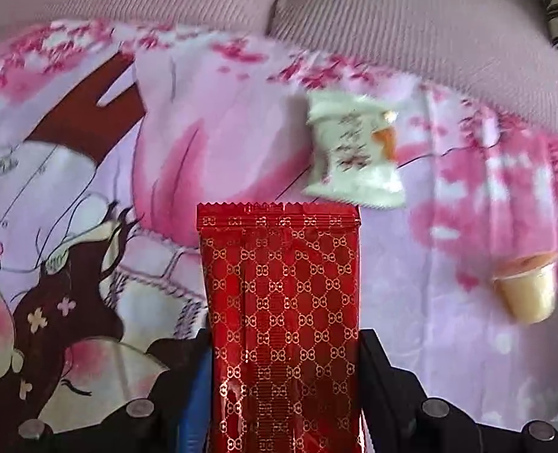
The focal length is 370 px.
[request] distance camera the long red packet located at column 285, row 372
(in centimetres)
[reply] 10.7
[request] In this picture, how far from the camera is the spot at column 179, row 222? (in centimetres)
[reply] 20.5
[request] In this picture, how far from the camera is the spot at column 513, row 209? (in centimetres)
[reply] 23.2
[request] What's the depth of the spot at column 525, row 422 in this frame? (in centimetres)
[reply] 16.1
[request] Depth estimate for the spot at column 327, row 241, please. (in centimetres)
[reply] 12.5
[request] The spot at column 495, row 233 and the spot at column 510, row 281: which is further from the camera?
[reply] spot at column 495, row 233
